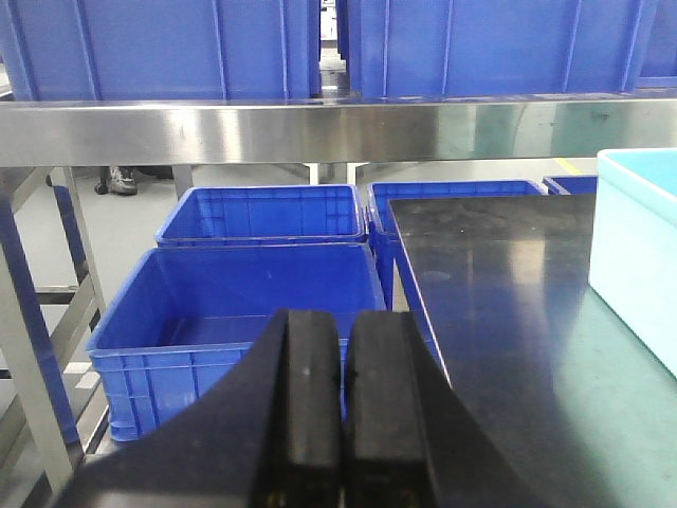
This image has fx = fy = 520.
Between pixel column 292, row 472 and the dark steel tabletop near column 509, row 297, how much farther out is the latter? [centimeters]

31.8

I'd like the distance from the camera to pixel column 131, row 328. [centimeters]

86.7

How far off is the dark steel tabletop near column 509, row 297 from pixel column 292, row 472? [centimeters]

34.9

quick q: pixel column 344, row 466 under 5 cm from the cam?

no

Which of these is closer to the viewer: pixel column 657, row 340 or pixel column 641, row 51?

pixel column 657, row 340

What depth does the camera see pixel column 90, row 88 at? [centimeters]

56.9

